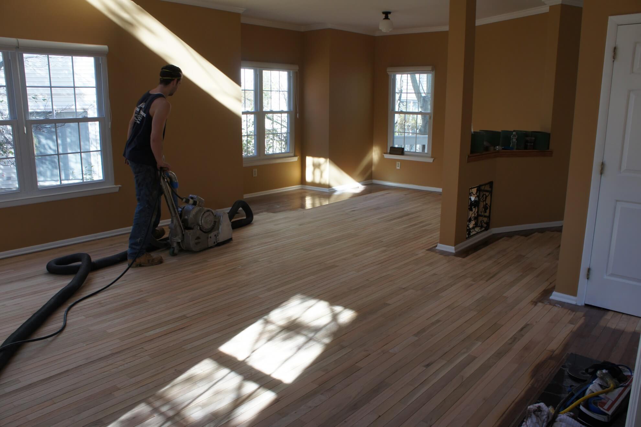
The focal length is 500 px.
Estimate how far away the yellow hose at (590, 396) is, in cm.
239.5
